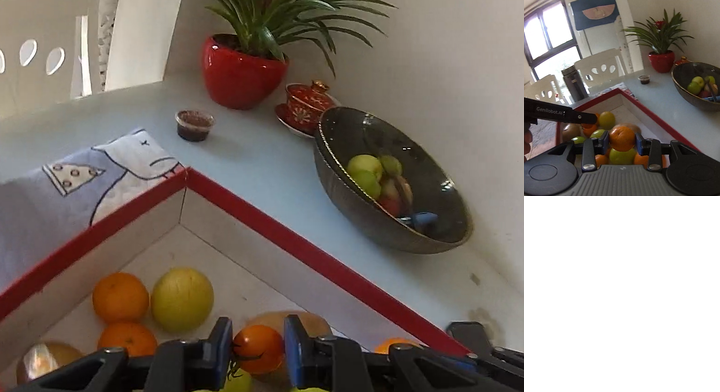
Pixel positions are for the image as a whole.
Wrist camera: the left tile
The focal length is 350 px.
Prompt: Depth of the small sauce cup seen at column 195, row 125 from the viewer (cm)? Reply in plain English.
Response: Close to 45.6 centimeters.

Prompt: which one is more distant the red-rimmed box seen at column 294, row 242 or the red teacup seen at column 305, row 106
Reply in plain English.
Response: The red teacup, by depth.

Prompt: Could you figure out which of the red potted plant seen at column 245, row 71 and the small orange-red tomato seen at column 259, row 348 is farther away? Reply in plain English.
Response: The red potted plant is further.

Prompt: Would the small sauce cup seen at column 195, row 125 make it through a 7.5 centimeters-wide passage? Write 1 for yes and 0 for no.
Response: 1

